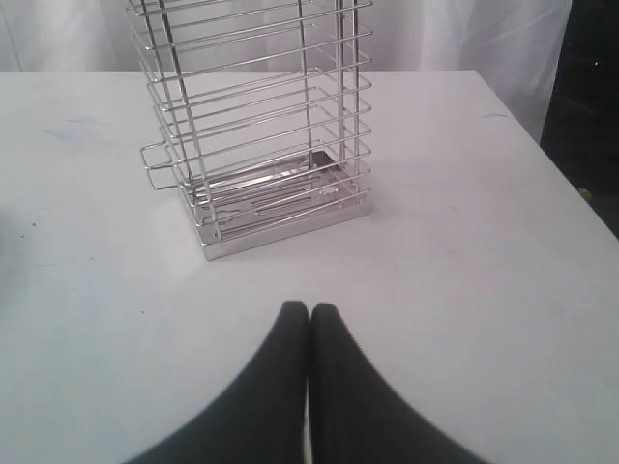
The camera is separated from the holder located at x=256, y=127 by 56 centimeters.
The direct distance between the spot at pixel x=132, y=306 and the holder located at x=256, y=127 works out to 29 centimeters.
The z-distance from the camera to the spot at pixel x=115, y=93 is 66 centimeters.
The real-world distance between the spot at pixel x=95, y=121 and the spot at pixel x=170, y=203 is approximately 23 centimeters.
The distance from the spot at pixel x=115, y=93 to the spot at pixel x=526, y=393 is 61 centimeters.
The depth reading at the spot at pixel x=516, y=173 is 46 centimeters.
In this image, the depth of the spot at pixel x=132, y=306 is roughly 34 centimeters.
